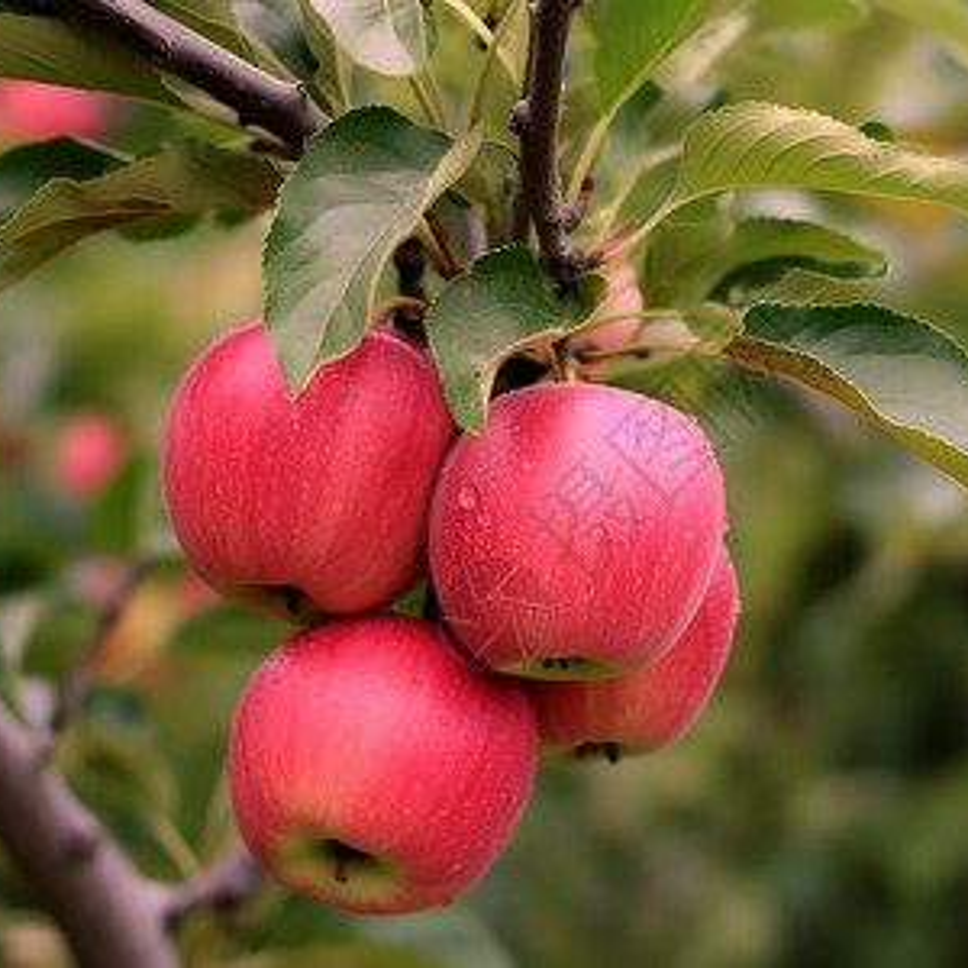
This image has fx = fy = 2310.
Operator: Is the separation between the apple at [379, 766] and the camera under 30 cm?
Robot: no
